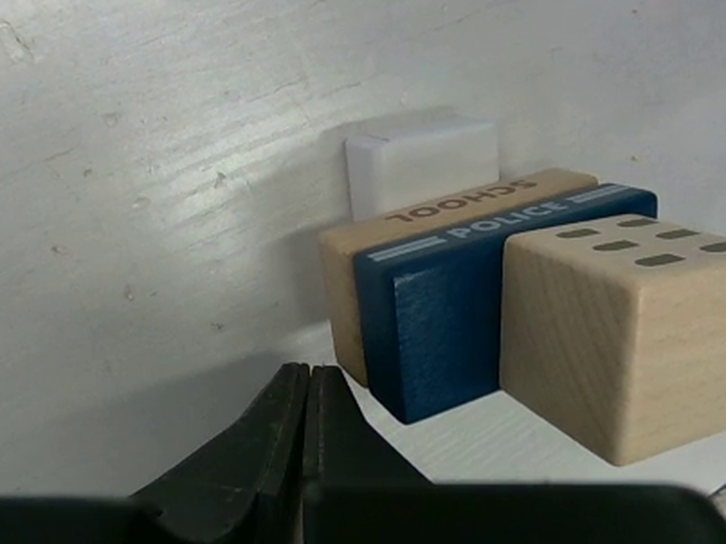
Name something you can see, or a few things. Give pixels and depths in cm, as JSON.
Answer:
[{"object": "blue POLICE slab", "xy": [431, 321], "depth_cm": 11.8}, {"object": "tan SCHOOL slab", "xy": [341, 285], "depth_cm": 12.9}, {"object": "beige windowed cube", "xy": [638, 330], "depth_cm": 9.7}, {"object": "small white block", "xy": [422, 159], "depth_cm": 13.9}]

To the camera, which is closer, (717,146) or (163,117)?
(163,117)

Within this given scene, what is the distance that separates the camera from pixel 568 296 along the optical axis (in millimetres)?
107

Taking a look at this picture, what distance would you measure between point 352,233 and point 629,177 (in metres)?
0.089

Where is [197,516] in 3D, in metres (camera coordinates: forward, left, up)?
(0.069, 0.017, -0.025)

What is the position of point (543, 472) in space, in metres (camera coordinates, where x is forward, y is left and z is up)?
(0.203, -0.052, -0.059)

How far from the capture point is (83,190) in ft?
0.414

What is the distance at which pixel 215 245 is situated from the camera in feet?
0.457

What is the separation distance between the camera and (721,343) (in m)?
0.104

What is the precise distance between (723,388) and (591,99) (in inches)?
3.43

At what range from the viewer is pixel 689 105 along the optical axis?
0.610 ft

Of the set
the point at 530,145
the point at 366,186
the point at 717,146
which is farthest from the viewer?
the point at 717,146

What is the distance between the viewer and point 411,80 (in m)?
0.149

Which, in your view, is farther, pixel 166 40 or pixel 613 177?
pixel 613 177

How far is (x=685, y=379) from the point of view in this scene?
4.06 inches

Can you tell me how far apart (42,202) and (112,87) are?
0.079 ft

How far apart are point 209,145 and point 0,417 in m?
0.065

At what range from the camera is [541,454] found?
0.204 m
